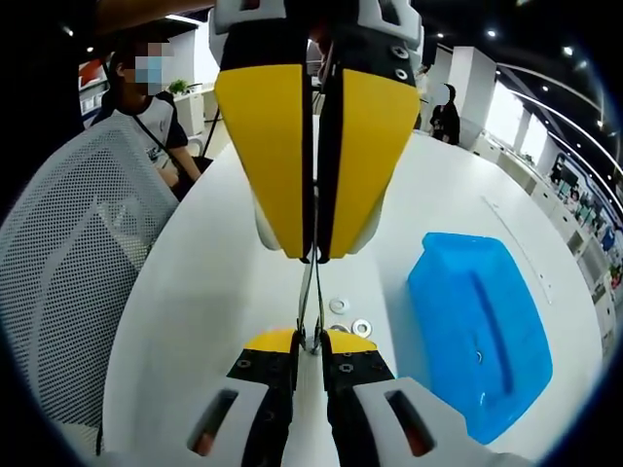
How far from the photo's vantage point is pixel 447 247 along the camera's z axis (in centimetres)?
15.3

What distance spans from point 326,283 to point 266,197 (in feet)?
0.45

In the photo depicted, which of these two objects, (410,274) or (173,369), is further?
(410,274)

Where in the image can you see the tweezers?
[309, 293]

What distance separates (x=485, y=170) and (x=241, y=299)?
2.760 ft

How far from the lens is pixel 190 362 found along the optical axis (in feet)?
0.35

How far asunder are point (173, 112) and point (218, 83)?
795 mm

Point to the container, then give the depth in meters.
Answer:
(467, 293), 0.166 meters

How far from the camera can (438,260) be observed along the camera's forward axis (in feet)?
0.42

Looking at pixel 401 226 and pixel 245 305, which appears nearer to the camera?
pixel 245 305

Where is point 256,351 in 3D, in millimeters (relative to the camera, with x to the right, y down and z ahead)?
(-25, 49, 76)

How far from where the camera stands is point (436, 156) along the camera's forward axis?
48.7 cm

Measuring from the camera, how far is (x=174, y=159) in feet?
1.97

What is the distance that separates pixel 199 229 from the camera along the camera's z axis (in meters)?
0.20

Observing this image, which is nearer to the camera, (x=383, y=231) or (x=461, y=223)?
(x=383, y=231)

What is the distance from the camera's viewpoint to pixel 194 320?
0.427 ft

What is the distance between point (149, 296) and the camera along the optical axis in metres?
0.14

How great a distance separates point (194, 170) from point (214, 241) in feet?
2.12

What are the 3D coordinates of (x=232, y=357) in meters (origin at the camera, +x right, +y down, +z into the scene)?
(-0.056, 0.083, 0.116)
